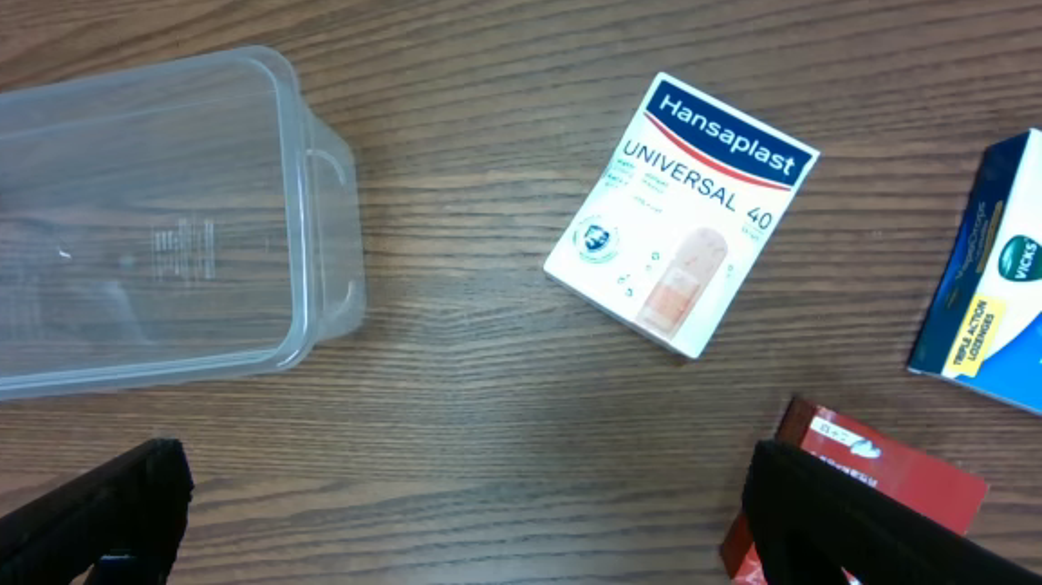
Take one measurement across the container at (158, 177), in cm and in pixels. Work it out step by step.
Real size ≈ 13.6 cm
Opposite edges: (98, 76), (131, 385)
Apparent size = √((131 − 98)² + (385 − 76)²) = 311 px
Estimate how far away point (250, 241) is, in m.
0.340
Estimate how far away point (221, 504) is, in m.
0.331
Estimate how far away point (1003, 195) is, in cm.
24.8
